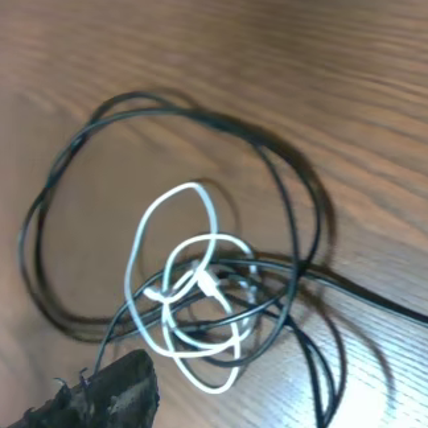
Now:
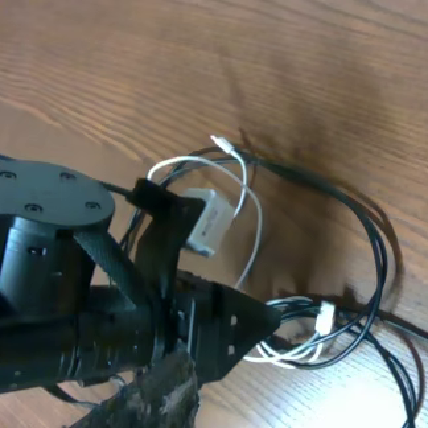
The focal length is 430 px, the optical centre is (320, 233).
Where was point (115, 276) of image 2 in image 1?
moved
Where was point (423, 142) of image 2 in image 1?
[359, 48]
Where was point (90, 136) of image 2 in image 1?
[6, 89]
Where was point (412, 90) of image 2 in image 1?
out of view
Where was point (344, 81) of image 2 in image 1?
out of view
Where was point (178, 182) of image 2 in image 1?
[97, 137]
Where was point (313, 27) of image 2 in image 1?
out of view
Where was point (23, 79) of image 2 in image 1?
out of view
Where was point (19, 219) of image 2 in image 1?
out of view
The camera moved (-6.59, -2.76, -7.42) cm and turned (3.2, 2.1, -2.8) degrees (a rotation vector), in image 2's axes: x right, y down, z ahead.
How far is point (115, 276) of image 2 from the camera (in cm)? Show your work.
In image 1: it moved, so can't triangulate
Depth by eye ≈ 23.0 cm
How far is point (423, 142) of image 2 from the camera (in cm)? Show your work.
In image 1: (359, 48)
Lens distortion: small
With the camera's turn undone = (359, 48) rotated by (-3.2, -2.1, 2.8) degrees = (351, 78)
Shift in x = 351 − 423 = -72 px
Pixels from centre = 351 − 320 = 31 px
Depth = (focal length × move right − pixels from centre × move ahead) / shift = (430 × (-6.59) − 31 × (-7.42)) / (-72) = (-2833.7 − (-230.02)) / (-72) = -2603.68 / (-72) = 36.2 cm
